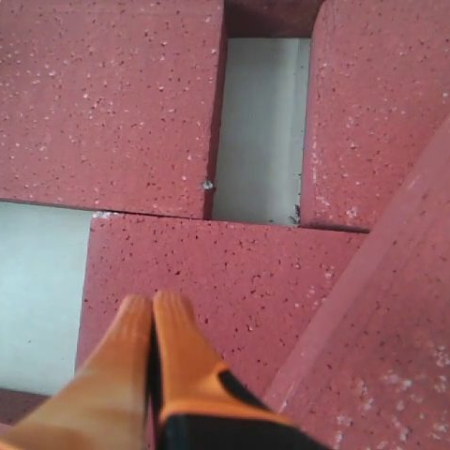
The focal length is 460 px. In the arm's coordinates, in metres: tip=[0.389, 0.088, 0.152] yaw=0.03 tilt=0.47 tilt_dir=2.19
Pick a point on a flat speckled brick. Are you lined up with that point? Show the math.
Flat speckled brick: pixel (232, 273)
Where the gripper would land: (214, 276)
Gap right in the image ≈ 0.009 m
Gap up in the image ≈ 0.003 m
Image right, in the arm's axes = (cos(yaw), sin(yaw)) = (cos(0.03), sin(0.03)) = (1.000, 0.030)
Image up, in the arm's axes = (-sin(yaw), cos(yaw)) = (-0.030, 1.000)
Move = gap right × image right + gap up × image up = 0.009 × (1.000, 0.030) + 0.003 × (-0.030, 1.000) = (0.009, 0.003) m
New position = tip + move = (0.389, 0.088) + (0.009, 0.003) = (0.398, 0.091) m
Length of the move = √(0.009² + 0.003²) = 0.009 m
Lined up (within 0.02 m)? 0.009 < 0.02, so yes
